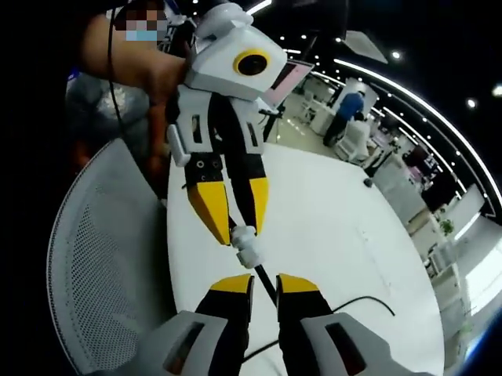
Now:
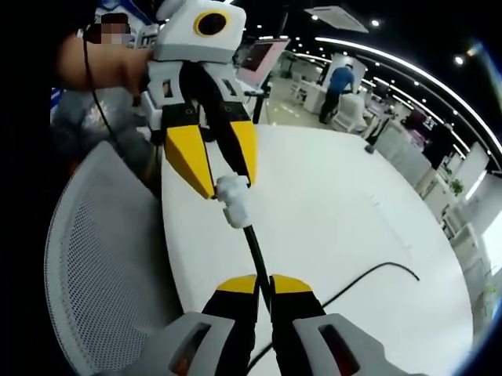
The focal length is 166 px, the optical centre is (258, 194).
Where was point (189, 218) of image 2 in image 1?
[192, 230]
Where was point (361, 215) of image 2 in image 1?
[350, 247]
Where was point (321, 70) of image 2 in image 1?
[333, 91]
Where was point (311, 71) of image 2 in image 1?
[324, 91]
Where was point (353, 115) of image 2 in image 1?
[357, 143]
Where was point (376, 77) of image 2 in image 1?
[386, 108]
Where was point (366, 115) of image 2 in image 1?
[370, 145]
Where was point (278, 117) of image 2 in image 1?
[283, 131]
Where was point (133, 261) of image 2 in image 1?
[135, 263]
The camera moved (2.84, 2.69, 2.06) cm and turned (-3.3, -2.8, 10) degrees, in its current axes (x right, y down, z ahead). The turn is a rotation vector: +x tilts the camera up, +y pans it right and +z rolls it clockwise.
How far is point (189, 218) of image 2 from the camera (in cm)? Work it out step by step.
In image 1: (192, 230)
Lens distortion: too large to triangulate
Depth by eye ~ 29.3 cm
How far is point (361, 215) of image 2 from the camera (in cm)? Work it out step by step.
In image 1: (350, 247)
Lens distortion: too large to triangulate
Depth by eye ~ 40.6 cm
